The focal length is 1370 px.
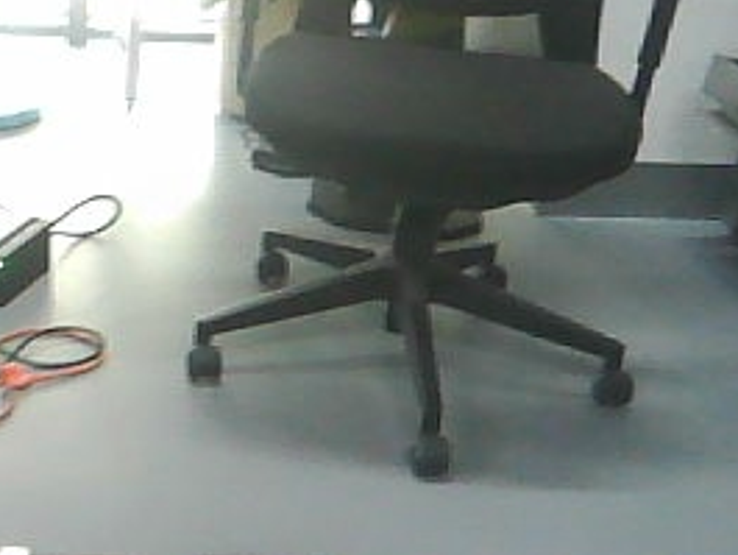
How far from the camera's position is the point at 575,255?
2.543m

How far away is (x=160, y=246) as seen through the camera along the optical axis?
92.65 inches

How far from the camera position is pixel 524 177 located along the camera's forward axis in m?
1.665

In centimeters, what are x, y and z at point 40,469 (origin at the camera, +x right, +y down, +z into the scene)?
(-40.6, 23.9, 167.4)

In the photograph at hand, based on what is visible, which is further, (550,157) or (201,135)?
(201,135)

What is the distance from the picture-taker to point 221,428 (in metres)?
1.823

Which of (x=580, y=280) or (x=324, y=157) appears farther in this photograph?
(x=580, y=280)

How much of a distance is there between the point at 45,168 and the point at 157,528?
47.67 inches

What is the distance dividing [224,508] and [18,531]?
25.3cm

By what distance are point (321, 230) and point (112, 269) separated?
0.423 m

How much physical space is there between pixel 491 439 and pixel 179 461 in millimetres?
436

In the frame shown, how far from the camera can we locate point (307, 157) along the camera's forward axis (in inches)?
67.94

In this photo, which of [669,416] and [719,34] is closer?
[669,416]

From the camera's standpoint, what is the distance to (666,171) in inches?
106.90

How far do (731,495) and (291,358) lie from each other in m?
0.617

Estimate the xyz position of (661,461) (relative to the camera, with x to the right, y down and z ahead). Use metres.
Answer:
(0.382, 0.246, 1.915)

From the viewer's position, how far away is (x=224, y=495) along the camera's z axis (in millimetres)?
1681

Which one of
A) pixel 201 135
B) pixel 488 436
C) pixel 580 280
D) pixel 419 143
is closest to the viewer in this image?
pixel 419 143

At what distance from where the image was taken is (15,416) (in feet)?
5.841

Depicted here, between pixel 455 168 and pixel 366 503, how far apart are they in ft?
1.376

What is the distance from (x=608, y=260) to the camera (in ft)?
8.310

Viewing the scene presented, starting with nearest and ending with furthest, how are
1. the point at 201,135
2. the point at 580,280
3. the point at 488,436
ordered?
the point at 488,436 < the point at 580,280 < the point at 201,135

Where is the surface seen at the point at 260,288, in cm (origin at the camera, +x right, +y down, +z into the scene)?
(-17.4, 1.7, 224.3)
